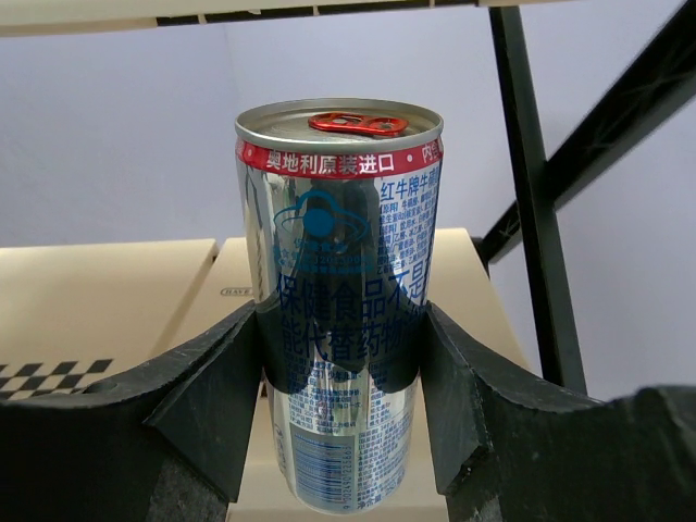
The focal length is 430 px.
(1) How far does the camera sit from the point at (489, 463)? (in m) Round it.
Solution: 0.07 m from the camera.
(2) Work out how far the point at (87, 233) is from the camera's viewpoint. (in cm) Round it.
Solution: 61 cm.
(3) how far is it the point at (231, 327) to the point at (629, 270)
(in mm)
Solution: That's roughly 480 mm.
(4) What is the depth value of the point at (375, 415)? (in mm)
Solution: Estimated at 131 mm.
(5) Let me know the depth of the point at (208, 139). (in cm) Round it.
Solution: The depth is 69 cm.
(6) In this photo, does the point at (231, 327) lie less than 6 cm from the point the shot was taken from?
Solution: no
